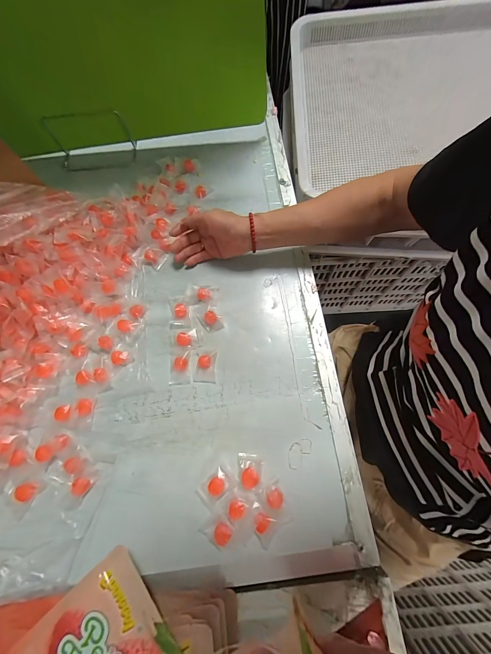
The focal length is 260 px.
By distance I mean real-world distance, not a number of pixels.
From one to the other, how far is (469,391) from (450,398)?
23 mm

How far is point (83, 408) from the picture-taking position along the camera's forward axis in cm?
38.1

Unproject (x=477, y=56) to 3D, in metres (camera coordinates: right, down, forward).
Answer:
(0.637, -0.745, 0.685)

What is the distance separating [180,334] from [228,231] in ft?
0.568

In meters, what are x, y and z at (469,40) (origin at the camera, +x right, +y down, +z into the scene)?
(0.604, -0.773, 0.673)

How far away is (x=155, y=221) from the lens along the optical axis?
45.0cm

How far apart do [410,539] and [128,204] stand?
0.712 metres

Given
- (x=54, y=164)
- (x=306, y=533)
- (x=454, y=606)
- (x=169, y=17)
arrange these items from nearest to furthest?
(x=306, y=533) < (x=169, y=17) < (x=54, y=164) < (x=454, y=606)

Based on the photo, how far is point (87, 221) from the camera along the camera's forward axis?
17.28 inches

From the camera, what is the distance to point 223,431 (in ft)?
1.194

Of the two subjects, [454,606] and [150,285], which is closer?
[150,285]

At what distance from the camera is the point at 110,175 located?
56.2 centimetres

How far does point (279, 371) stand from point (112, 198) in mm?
417

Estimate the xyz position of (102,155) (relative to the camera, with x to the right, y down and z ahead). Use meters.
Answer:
(-0.311, -0.376, 0.566)

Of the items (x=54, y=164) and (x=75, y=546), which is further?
(x=54, y=164)

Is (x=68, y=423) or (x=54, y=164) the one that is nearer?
(x=68, y=423)

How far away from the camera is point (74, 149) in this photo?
0.561 m

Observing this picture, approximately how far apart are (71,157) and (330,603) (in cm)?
89.1

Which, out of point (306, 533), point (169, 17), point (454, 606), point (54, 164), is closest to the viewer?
point (306, 533)

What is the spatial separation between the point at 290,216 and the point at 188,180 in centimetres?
26.6

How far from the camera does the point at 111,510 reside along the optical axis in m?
0.341

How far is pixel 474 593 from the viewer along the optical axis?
67.2cm

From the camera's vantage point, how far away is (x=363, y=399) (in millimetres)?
370
